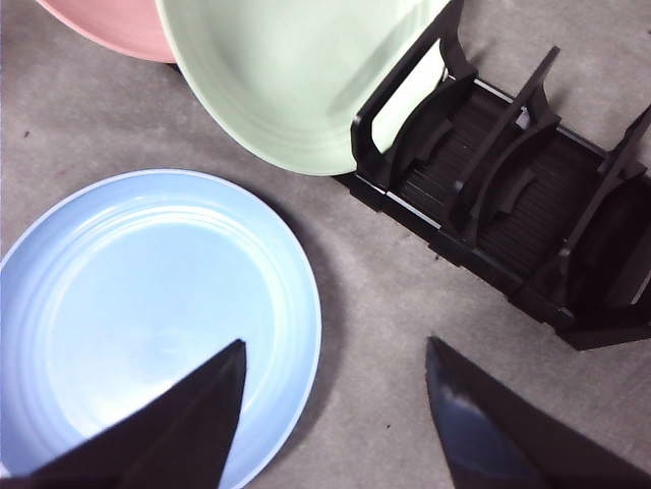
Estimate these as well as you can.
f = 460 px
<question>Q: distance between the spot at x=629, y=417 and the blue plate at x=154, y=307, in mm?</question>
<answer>I get 287 millimetres.</answer>
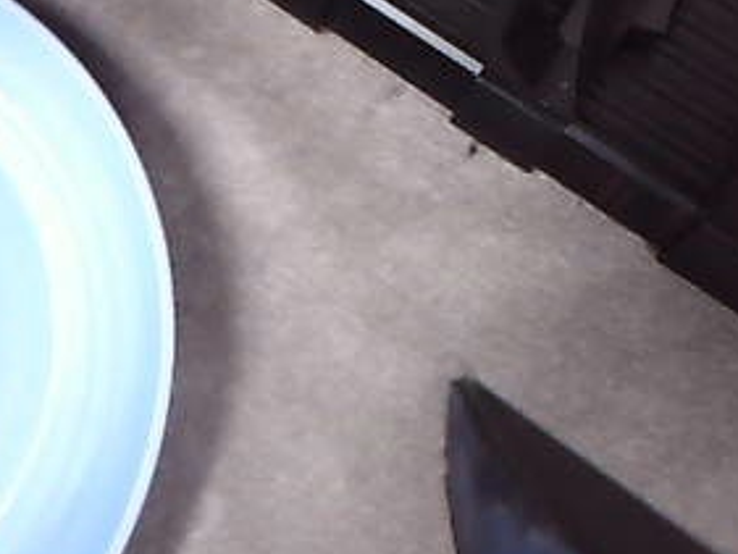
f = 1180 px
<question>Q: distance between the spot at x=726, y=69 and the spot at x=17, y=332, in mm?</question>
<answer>I get 181 millimetres.</answer>
